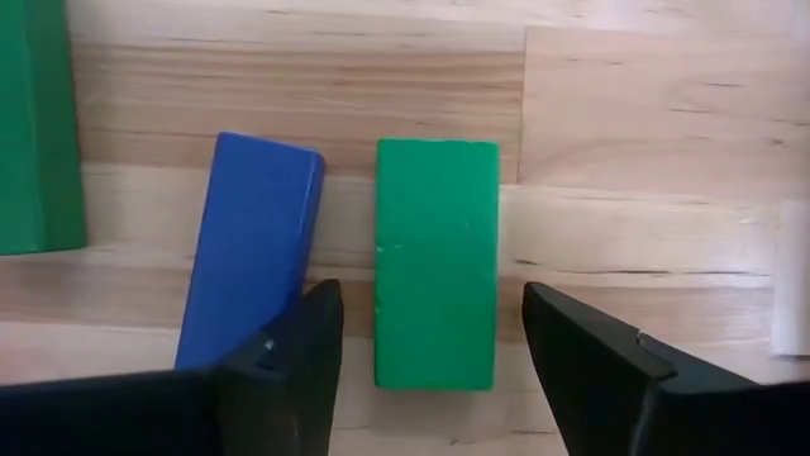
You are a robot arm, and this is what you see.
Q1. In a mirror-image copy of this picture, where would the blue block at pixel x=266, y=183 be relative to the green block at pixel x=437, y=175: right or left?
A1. right

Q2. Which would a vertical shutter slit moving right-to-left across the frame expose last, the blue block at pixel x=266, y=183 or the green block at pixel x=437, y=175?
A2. the blue block

